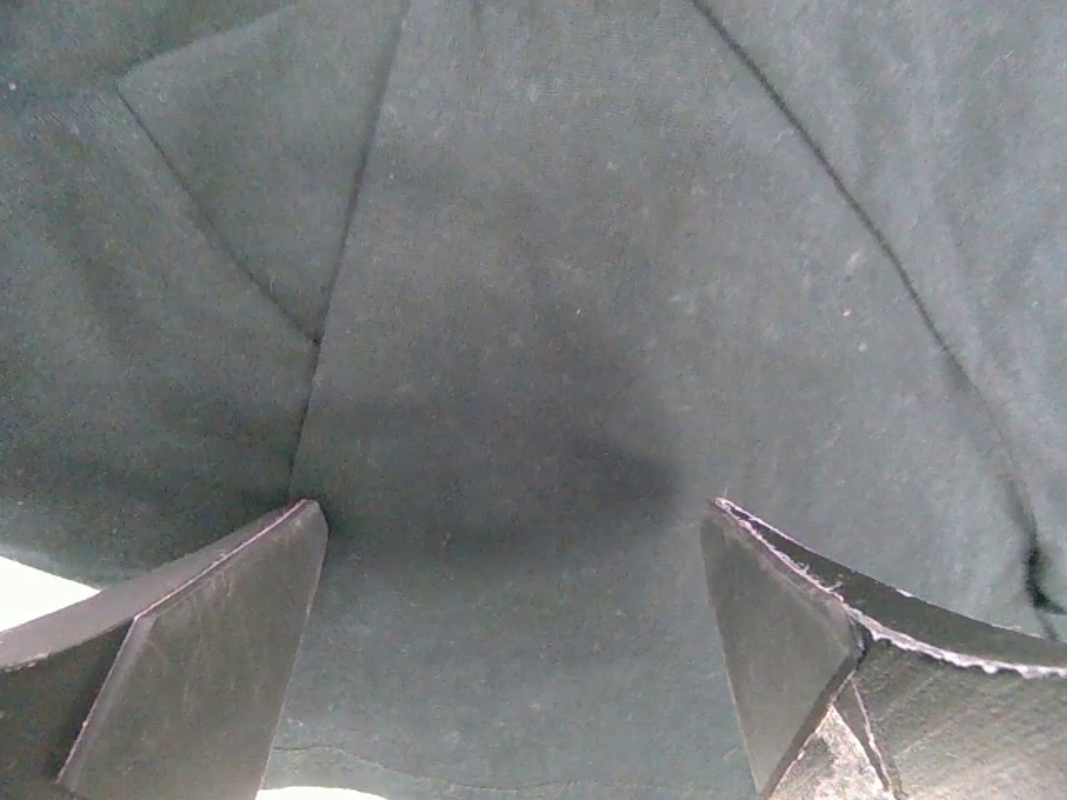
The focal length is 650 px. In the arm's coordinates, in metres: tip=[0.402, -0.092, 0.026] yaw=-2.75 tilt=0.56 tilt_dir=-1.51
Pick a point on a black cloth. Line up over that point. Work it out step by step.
Black cloth: at (509, 282)
Going straight down, the gripper lands at: (501, 491)
Gap right in the picture ≈ 0.003 m
Gap up in the picture ≈ 0.051 m
Picture right, in the arm's axes = (cos(yaw), sin(yaw)) = (cos(-2.75), sin(-2.75)) = (-0.924, -0.382)
Picture up, in the arm's axes = (-sin(yaw), cos(yaw)) = (0.382, -0.924)
Move = gap right × picture right + gap up × picture up = 0.003 × (-0.924, -0.382) + 0.051 × (0.382, -0.924) = (0.017, -0.048) m
New position = tip + move = (0.402, -0.092) + (0.017, -0.048) = (0.419, -0.140) m
Distance to move = √(0.017² + (-0.048)²) = 0.051 m
Lined up before the move (within 0.02 m)? 0.051 ≥ 0.02, so no
